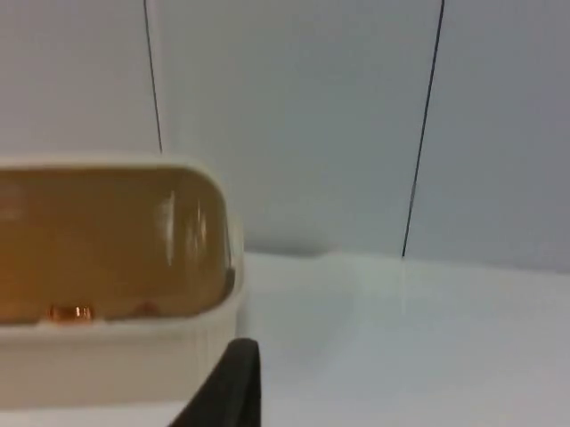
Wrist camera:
> What distance separates the lid @ (107,239) from the camera?
Options: 31.8 cm | 58.5 cm
58.5 cm
> What depth does the camera see the spot at pixel (75,193) at?
Options: 96.5 cm | 57.0 cm
57.0 cm
> how far away is the spot at pixel (152,16) from the camera in this shot
Options: 118.5 cm | 75.6 cm
75.6 cm
> How far does the spot at pixel (138,322) lie from the point of view of this shot?
Options: 111.1 cm | 55.6 cm
55.6 cm
> what depth is the spot at pixel (23,410) at
Options: 289.8 cm | 61.1 cm | 133.1 cm | 631.1 cm
61.1 cm
> Are the camera and the spot at pixel (158,45) separated by more than 30 cm?
Options: Yes | No
Yes
